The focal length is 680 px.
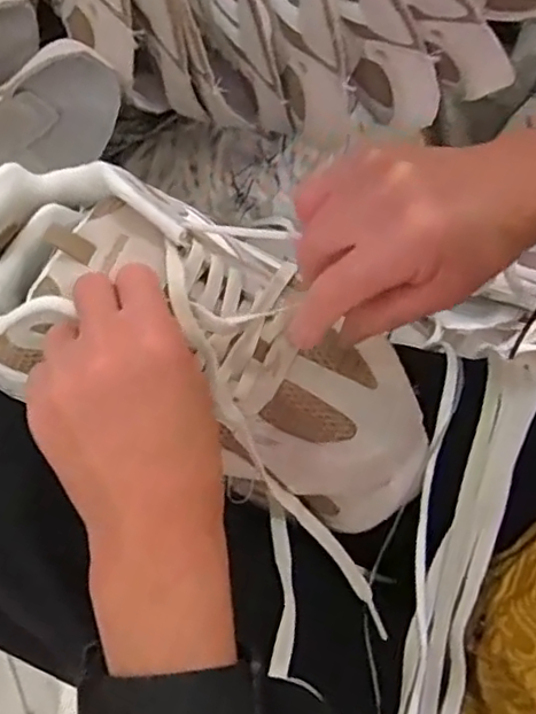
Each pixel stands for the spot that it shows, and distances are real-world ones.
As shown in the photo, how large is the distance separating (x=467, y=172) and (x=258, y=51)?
321mm

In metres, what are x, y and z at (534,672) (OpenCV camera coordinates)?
(0.115, 0.139, 0.333)

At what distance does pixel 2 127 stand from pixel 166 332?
0.407 meters

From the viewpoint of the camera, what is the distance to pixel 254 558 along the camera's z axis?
42.0cm

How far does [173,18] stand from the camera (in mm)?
510

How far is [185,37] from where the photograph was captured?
516mm

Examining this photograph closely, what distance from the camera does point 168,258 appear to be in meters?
0.321

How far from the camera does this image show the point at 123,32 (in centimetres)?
51.2

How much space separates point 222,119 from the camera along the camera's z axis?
1.902 ft

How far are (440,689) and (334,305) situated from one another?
8.03 inches

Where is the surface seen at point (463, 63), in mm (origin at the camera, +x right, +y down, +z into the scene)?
(151, -237, 558)

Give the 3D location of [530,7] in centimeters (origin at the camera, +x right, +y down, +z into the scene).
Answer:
(19.3, -26.6, 53.0)

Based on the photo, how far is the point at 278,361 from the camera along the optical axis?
0.344 meters

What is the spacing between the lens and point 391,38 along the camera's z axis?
54.5 centimetres

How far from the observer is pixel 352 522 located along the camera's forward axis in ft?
1.273
